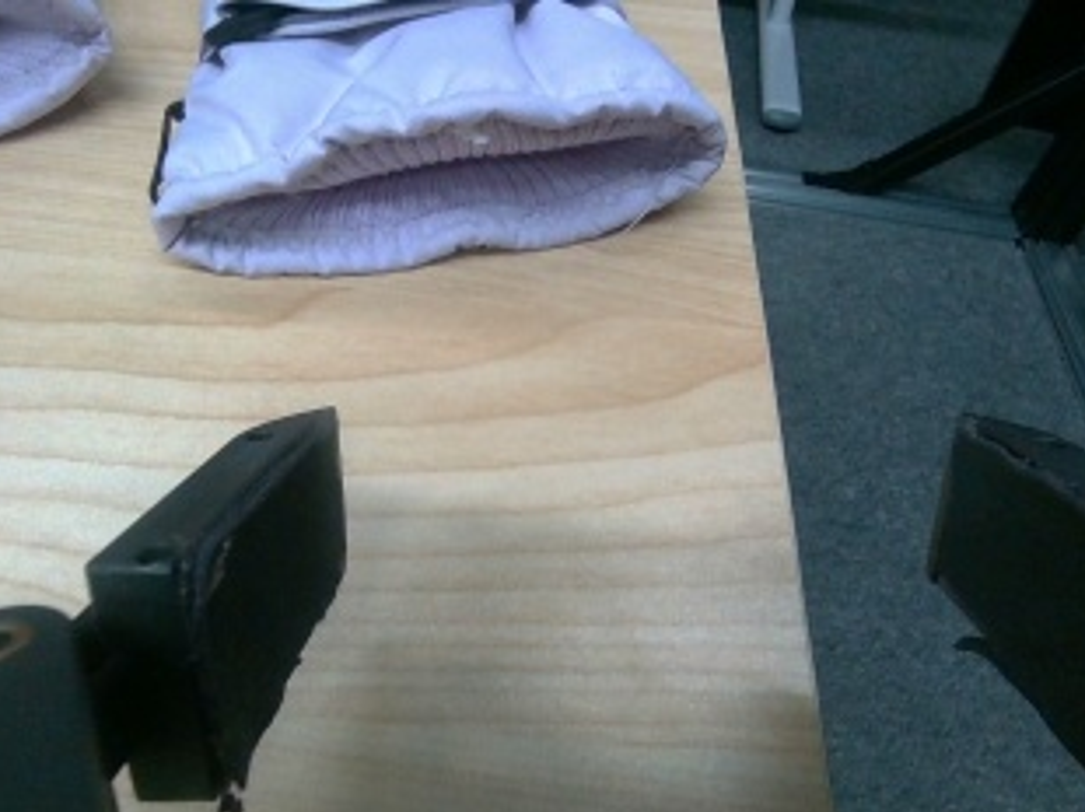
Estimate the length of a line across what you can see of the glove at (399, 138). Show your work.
Physical size ≈ 11.3 cm
Edge pixels: (173, 138), (722, 138)
Size in the image = 722 − 173 = 549 px
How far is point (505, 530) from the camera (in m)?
0.126
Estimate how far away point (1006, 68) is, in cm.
118.6
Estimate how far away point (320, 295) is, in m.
0.156
